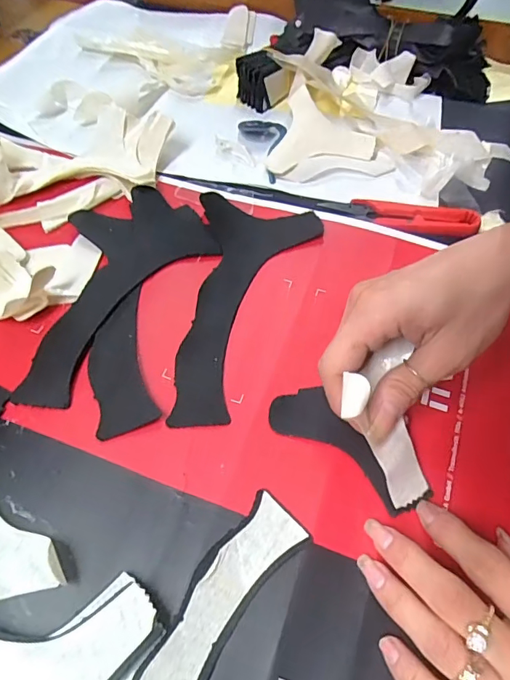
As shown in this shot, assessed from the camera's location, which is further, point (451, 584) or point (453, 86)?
point (453, 86)

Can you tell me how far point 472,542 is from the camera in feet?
0.712

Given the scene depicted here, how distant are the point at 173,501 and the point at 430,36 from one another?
489mm

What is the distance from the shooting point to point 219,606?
0.726 feet

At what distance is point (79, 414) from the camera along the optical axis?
27.3 centimetres

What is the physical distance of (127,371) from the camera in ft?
0.946

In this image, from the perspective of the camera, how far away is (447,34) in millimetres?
453

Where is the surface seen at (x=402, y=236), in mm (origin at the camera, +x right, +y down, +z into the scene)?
(110, -77, 350)

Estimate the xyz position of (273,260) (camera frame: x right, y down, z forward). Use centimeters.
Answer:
(1.3, -5.8, 34.3)

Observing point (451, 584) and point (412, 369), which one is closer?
point (451, 584)

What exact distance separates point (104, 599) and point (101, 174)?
12.06 inches

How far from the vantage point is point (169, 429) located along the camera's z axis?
27.2cm

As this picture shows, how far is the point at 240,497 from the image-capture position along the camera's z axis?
251 millimetres

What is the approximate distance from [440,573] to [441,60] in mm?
468

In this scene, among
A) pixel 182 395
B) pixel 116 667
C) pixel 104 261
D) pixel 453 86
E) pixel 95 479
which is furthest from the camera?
pixel 453 86

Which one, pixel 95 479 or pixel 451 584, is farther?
pixel 95 479

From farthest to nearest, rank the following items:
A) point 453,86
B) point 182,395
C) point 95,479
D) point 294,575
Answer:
point 453,86 → point 182,395 → point 95,479 → point 294,575

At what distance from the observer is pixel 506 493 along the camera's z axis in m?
0.257

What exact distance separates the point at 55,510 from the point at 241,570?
102 millimetres

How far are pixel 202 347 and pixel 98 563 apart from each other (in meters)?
0.134

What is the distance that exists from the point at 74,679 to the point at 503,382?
10.63 inches

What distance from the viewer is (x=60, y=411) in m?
0.274

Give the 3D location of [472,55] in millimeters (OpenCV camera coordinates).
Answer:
(220, -287, 474)
